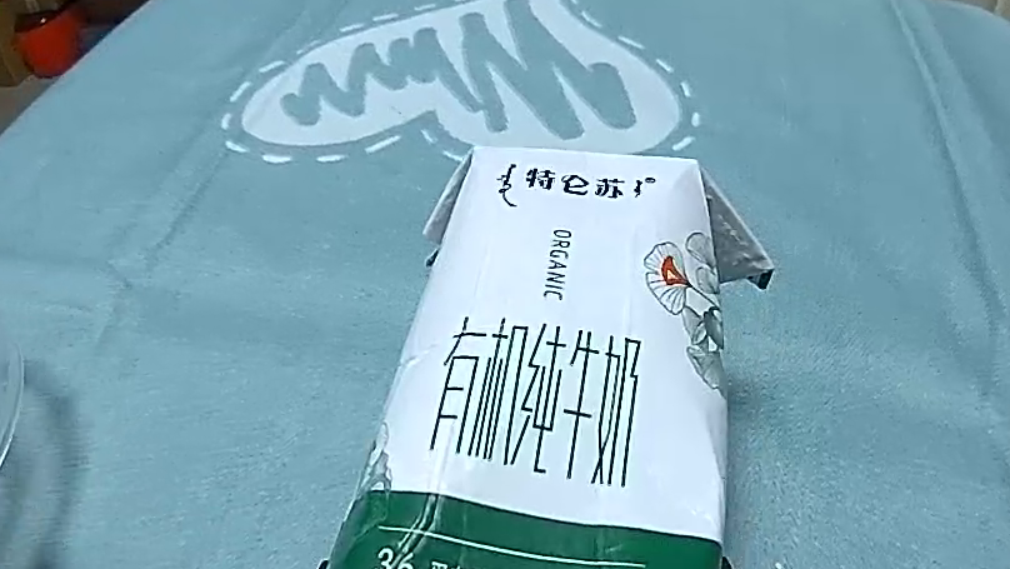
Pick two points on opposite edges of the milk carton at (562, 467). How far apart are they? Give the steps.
Actual size ≈ 4.4 cm
Edge pixels: (375, 441), (725, 491)
Apparent size = √((725 − 375)² + (491 − 441)²) = 354 px
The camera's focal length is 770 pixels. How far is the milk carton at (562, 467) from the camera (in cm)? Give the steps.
Depth = focal length × actual size / apparent size = 770 × 4.4 / 354 = 9.6 cm
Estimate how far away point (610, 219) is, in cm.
11.8
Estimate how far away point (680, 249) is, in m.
0.114
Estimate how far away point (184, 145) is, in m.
0.244
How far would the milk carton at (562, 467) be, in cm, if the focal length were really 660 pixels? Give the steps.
Depth = focal length × actual size / apparent size = 660 × 4.4 / 354 = 8.2 cm
